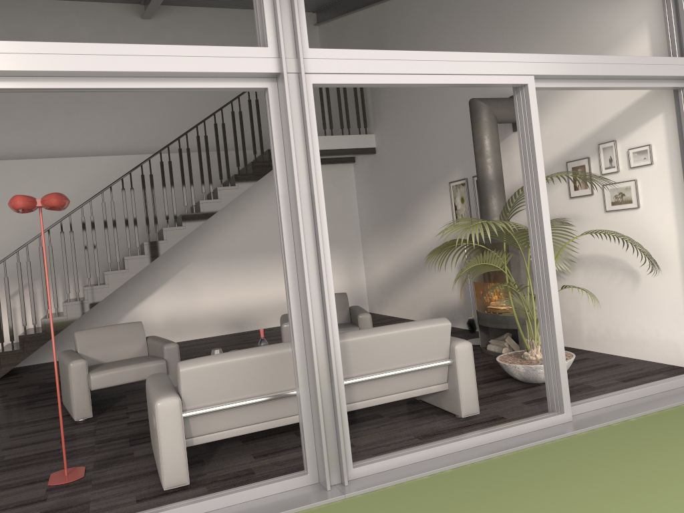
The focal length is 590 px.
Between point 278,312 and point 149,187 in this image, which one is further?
point 278,312

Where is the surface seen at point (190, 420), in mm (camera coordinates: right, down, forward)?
(-879, 1086, 3438)

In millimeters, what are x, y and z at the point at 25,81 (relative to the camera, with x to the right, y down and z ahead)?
(-1481, -712, 2766)

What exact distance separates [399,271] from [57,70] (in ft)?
23.2

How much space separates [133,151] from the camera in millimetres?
10220

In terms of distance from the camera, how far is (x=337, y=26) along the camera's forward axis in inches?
421

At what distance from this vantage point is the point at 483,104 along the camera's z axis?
19.5 ft

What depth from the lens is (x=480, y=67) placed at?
3.60 metres

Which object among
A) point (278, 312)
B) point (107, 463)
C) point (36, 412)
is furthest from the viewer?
point (278, 312)

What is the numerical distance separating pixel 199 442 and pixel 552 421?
215 cm

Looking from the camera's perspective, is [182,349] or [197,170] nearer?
[182,349]

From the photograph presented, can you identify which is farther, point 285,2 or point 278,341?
point 278,341

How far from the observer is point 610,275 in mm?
5397

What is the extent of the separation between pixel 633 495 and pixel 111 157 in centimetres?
843

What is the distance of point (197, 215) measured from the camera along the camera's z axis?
8.60m

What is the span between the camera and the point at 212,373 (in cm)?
342

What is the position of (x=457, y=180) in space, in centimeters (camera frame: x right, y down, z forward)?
(148, -68, 755)

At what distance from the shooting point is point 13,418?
5455 mm

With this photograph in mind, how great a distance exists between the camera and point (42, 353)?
8.66 m

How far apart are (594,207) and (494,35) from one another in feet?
7.72

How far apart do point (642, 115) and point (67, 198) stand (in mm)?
4466

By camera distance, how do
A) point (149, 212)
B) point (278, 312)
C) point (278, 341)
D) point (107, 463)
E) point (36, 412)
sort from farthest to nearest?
point (278, 312) → point (149, 212) → point (278, 341) → point (36, 412) → point (107, 463)

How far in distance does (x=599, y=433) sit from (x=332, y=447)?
5.33 ft
